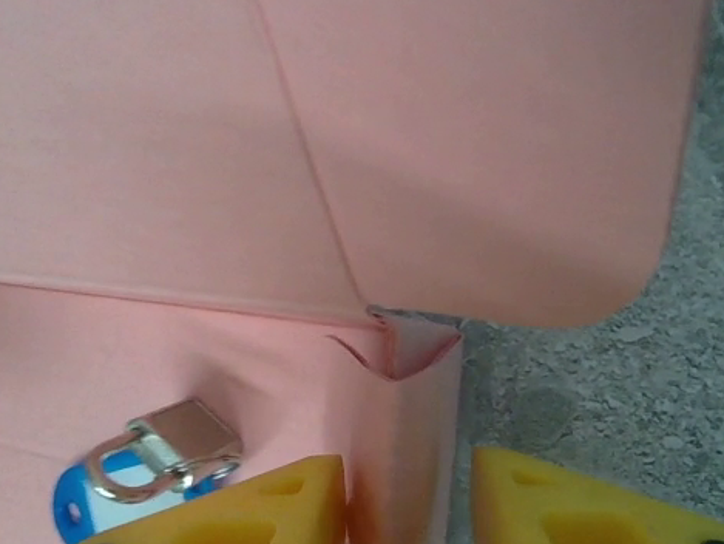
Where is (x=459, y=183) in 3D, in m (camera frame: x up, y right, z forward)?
(0.010, 0.011, 0.068)

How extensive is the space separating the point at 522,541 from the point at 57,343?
0.422 ft

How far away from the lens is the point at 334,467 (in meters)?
0.087

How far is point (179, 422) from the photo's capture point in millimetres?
131

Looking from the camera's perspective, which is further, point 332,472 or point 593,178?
point 332,472

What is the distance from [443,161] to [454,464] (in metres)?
0.073

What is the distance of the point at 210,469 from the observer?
12.8 cm

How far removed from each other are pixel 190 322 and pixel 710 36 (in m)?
0.119

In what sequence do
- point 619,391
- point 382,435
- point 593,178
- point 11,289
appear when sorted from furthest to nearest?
point 11,289 → point 619,391 → point 382,435 → point 593,178

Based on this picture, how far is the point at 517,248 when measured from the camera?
68 mm

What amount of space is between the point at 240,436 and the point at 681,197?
102mm

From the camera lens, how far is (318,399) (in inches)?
5.03

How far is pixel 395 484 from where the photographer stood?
0.086m

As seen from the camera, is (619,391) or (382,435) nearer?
(382,435)

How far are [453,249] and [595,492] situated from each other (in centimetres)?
3.6

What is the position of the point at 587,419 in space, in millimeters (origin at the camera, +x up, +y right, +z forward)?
(-28, 42, 111)

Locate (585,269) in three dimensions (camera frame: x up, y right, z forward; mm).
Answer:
(0, 25, 67)

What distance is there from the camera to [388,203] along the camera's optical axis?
0.236 ft

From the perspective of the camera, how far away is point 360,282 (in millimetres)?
77

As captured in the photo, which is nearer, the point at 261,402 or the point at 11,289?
the point at 261,402

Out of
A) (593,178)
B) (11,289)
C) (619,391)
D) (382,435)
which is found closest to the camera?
(593,178)

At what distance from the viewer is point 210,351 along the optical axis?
0.450ft
